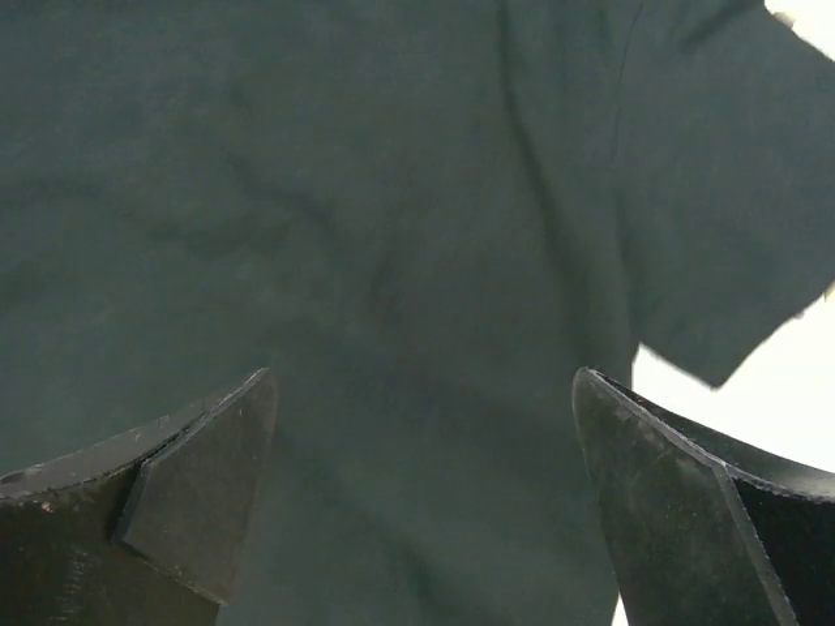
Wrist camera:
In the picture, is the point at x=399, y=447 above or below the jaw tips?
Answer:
below
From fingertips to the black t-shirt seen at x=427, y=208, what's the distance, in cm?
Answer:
15.2 cm
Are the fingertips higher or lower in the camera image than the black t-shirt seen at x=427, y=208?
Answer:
lower
